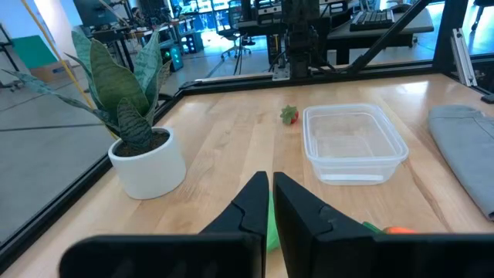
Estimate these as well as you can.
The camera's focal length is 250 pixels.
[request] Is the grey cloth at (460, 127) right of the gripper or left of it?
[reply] Right
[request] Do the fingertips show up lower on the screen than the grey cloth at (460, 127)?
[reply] Yes
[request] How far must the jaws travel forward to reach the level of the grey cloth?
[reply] Approximately 27.9 cm
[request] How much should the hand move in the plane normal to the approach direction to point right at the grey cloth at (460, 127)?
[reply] Right 32.3 cm, then down 5.6 cm
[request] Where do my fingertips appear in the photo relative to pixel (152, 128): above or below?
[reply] Below
